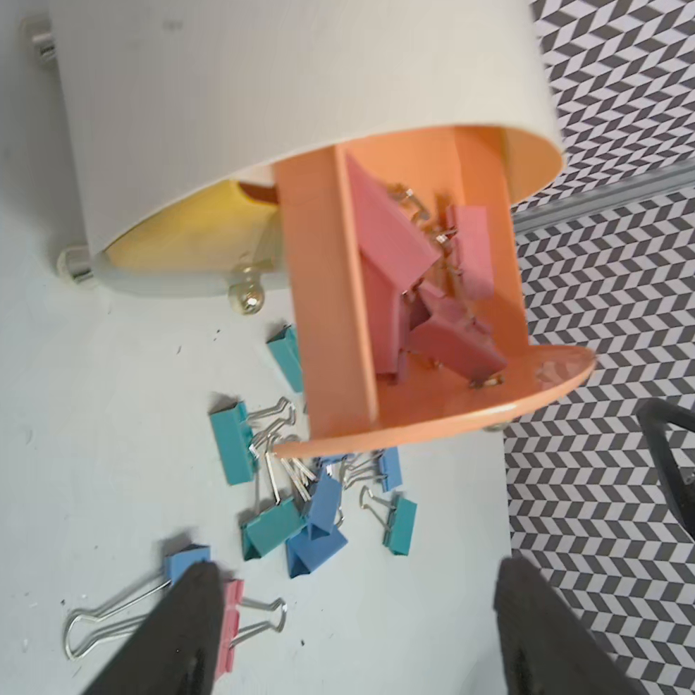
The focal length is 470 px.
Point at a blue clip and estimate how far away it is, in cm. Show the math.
Pixel: (313, 549)
Endpoints: (288, 565), (334, 529)
Apparent span = √((334 − 288)² + (565 − 529)²) = 58 px
Real span ≈ 4.6 cm
Depth = focal length × real span ÷ apparent span = 470 × 4.6 ÷ 58 = 37.3 cm
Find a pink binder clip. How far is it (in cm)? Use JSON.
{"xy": [449, 337], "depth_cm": 21.3}
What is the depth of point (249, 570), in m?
0.350
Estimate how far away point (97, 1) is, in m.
0.182
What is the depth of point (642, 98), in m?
0.645
